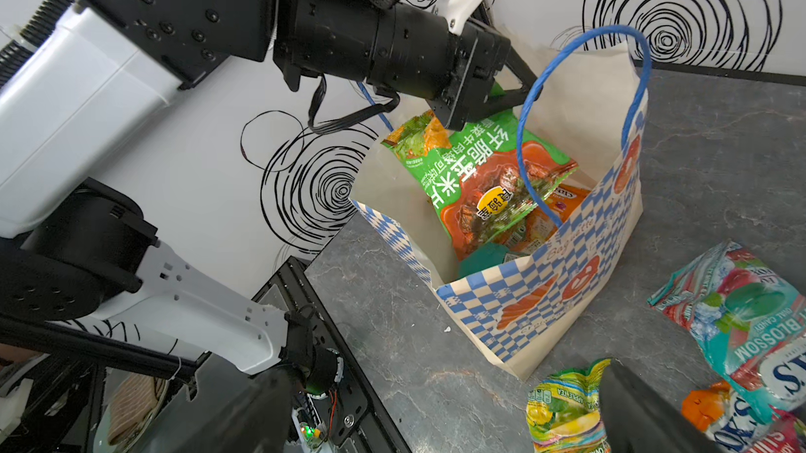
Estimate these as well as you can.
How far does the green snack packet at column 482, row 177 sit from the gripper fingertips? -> 18.9 centimeters
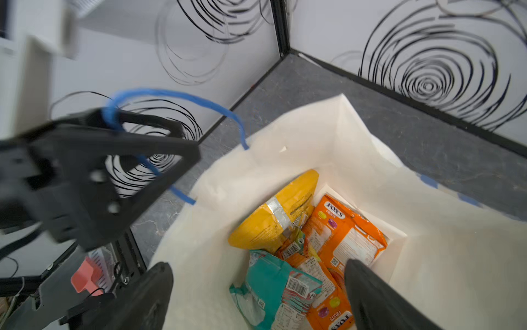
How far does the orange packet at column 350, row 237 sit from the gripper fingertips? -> 30.8 centimeters
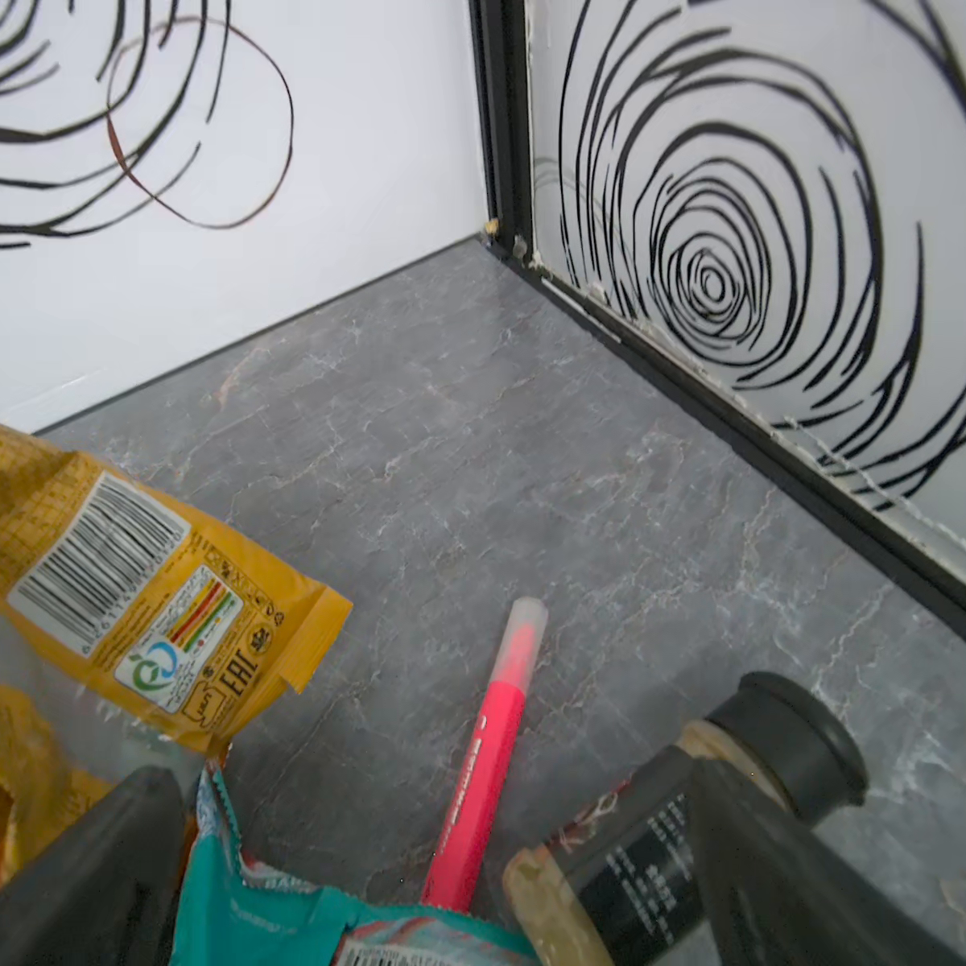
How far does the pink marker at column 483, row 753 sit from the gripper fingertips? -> 11.2 centimeters
